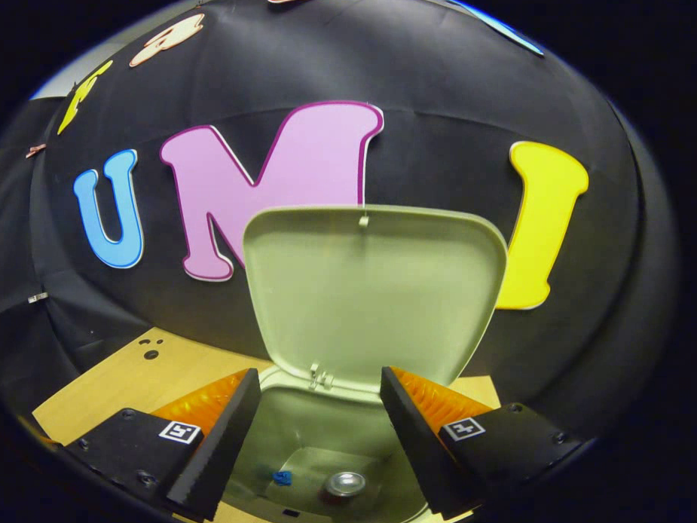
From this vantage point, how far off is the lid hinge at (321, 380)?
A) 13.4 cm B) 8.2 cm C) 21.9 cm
C
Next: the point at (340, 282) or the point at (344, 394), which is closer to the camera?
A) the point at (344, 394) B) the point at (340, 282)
B
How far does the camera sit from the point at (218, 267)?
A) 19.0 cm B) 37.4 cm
B
